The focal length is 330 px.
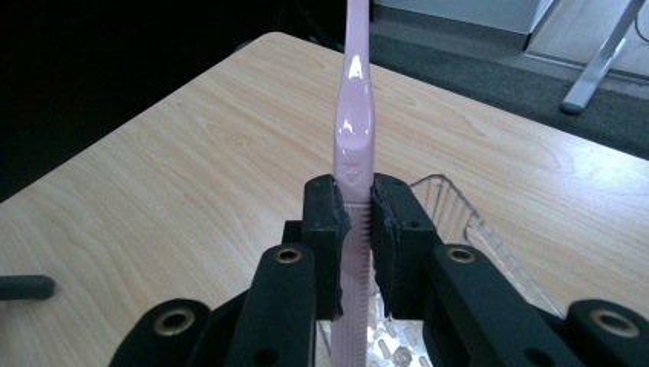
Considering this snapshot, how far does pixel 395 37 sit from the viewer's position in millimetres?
1581

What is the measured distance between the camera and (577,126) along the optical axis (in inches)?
43.41

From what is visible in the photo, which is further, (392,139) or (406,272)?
(392,139)

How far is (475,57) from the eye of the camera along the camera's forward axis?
140.3 cm

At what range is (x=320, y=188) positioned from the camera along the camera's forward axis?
3.66 inches

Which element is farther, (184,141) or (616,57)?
(616,57)

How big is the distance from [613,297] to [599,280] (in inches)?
0.49

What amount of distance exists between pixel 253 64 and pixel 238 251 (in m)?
0.299

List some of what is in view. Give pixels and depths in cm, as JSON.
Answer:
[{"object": "pink toothbrush", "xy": [355, 130], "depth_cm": 9.3}]

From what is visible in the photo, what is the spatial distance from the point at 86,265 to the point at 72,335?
6.5 cm

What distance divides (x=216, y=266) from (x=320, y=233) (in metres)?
0.241

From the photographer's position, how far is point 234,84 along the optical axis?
457 millimetres

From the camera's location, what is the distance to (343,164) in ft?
0.310

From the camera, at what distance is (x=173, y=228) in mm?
321

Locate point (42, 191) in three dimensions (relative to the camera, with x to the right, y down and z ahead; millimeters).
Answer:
(-326, 9, 382)

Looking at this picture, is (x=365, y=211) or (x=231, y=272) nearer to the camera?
(x=365, y=211)

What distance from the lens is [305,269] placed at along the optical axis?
6.7 cm

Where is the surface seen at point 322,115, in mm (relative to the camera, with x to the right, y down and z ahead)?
(-1, -81, 390)
